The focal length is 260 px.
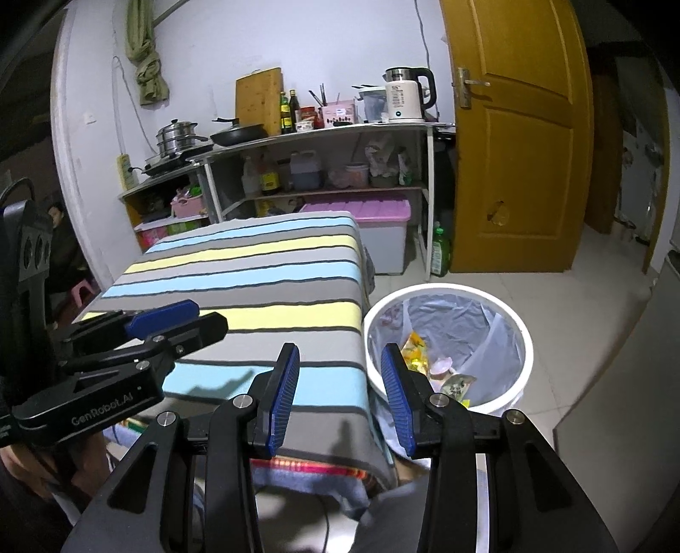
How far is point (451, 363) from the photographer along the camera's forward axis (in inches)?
16.97

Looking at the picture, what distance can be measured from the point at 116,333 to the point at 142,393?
0.090 metres

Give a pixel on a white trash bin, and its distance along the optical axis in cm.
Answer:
(523, 336), 28.6 cm

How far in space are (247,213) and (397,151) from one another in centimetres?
92.2

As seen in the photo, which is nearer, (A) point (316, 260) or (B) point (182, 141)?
(A) point (316, 260)

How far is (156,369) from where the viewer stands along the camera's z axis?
0.296 feet

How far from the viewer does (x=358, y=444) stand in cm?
18.4

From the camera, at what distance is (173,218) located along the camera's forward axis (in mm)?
1223

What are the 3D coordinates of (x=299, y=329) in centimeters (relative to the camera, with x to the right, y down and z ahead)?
(-4.5, 5.0, 30.0)

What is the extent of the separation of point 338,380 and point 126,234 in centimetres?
170.7

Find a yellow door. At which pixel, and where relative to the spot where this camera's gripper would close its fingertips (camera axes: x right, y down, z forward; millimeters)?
(523, 170), offset (837, -557, 750)

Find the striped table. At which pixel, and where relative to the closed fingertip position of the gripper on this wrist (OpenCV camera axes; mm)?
[255,272], offset (-139, -58, 291)

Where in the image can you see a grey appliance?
(638, 383)

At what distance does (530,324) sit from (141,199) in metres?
2.221

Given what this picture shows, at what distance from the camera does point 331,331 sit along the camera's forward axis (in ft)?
0.956

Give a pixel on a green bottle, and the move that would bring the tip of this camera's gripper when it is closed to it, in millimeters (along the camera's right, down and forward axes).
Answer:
(440, 247), offset (468, -213, 1001)

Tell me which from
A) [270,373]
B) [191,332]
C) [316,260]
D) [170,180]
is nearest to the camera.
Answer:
[270,373]

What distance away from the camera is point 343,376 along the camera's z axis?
0.786 ft

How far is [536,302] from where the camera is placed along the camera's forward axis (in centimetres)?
97.8

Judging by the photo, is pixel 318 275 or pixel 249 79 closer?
pixel 318 275

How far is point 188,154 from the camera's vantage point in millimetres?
1064

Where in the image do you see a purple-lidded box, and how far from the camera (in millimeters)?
(374, 213), 1132 millimeters

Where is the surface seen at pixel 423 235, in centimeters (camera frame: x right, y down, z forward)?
(48.6, -28.8, 141.2)
